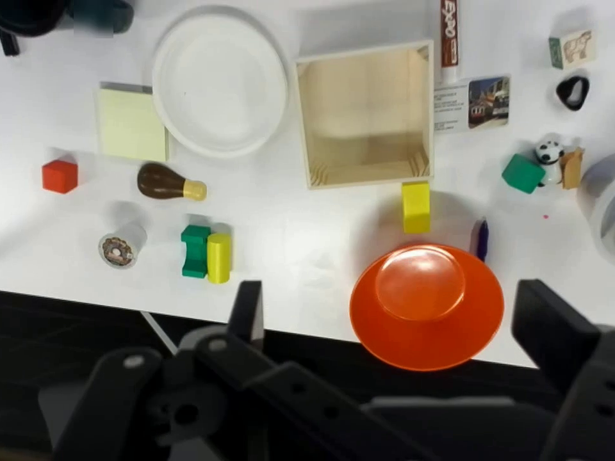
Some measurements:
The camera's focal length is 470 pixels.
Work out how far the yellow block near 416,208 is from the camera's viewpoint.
21.1 in
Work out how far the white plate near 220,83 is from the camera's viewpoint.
20.9 in
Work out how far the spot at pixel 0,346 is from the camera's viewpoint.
72.3 in
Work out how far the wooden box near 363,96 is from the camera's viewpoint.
20.3 in
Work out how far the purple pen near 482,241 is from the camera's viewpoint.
22.3 in
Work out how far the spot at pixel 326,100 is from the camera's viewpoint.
20.6 in
